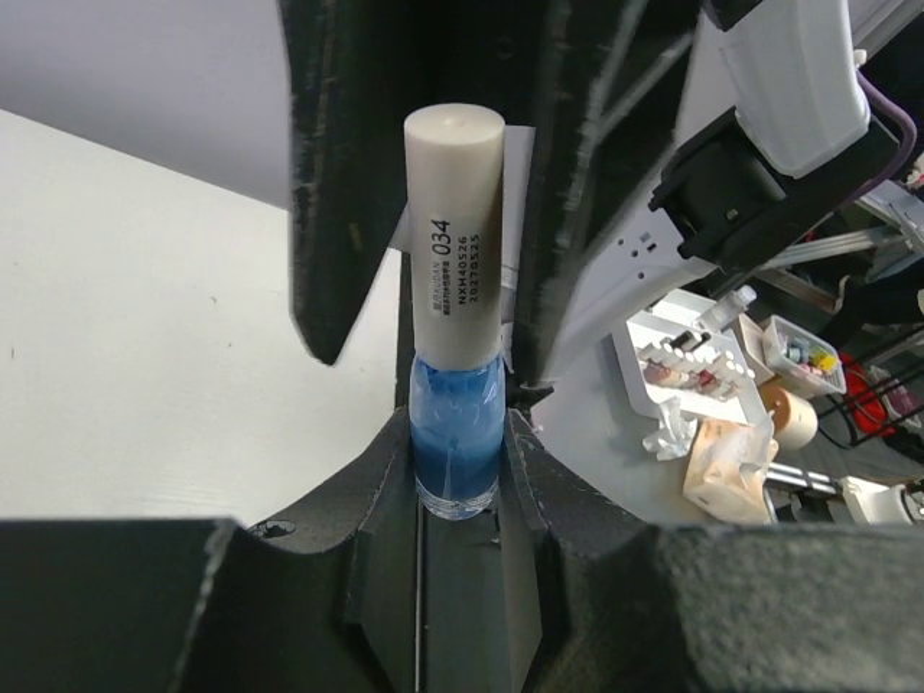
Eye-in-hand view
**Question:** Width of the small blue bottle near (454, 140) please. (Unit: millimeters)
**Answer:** 15 mm.

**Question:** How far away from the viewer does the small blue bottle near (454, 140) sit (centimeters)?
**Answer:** 8.0 cm.

